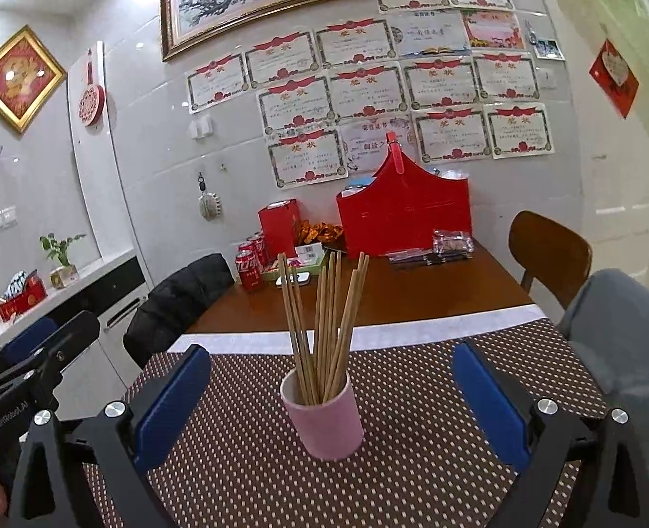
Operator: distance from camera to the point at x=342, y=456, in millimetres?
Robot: 322
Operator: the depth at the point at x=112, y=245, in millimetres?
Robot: 1351
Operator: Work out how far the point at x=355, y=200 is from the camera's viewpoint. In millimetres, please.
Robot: 891
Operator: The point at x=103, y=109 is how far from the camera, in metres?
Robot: 1.059
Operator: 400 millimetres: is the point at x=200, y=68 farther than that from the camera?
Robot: yes
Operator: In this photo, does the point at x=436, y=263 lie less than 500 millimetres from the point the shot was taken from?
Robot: no
